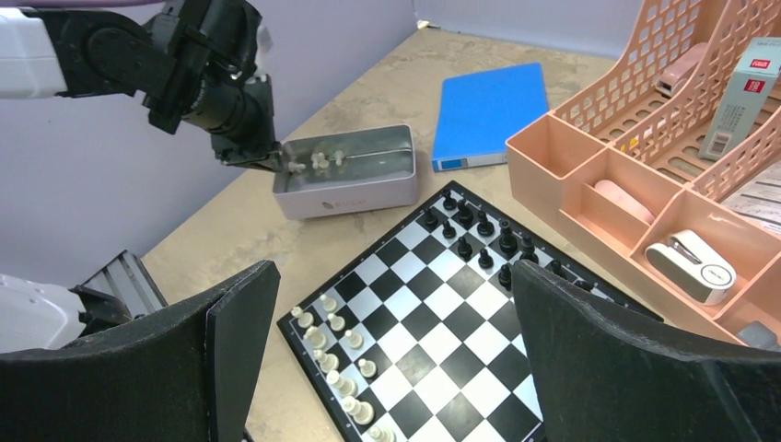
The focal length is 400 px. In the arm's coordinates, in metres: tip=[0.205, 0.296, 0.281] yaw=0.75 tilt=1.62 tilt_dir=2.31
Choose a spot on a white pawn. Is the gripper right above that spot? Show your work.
White pawn: pixel (345, 386)
Where the gripper would land: (487, 437)
Offset right in the picture ≈ -0.126 m
Offset up in the picture ≈ 0.051 m
Picture right, in the arm's axes = (cos(yaw), sin(yaw)) = (cos(0.75), sin(0.75)) = (0.732, 0.682)
Picture up, in the arm's axes = (-sin(yaw), cos(yaw)) = (-0.682, 0.732)
Move = offset right * picture right + offset up * picture up = -0.126 * (0.732, 0.682) + 0.051 * (-0.682, 0.732) = (-0.127, -0.049) m
New position = tip + move = (0.205, 0.296) + (-0.127, -0.049) = (0.078, 0.247) m
Length of the move = sqrt((-0.127)^2 + (-0.049)^2) = 0.136 m
Lined up (within 0.02 m)? 0.136 >= 0.02, so no
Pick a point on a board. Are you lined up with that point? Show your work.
Board: pixel (426, 306)
Where the gripper would land: (487, 437)
Offset right in the picture ≈ -0.045 m
Offset up in the picture ≈ 0.129 m
Picture right, in the arm's axes = (cos(yaw), sin(yaw)) = (cos(0.75), sin(0.75)) = (0.732, 0.682)
Picture up, in the arm's axes = (-sin(yaw), cos(yaw)) = (-0.682, 0.732)
Move = offset right * picture right + offset up * picture up = -0.045 * (0.732, 0.682) + 0.129 * (-0.682, 0.732) = (-0.121, 0.064) m
New position = tip + move = (0.205, 0.296) + (-0.121, 0.064) = (0.084, 0.360) m
Length of the move = sqrt((-0.121)^2 + 0.064^2) = 0.137 m
Lined up (within 0.02 m)? 0.137 >= 0.02, so no
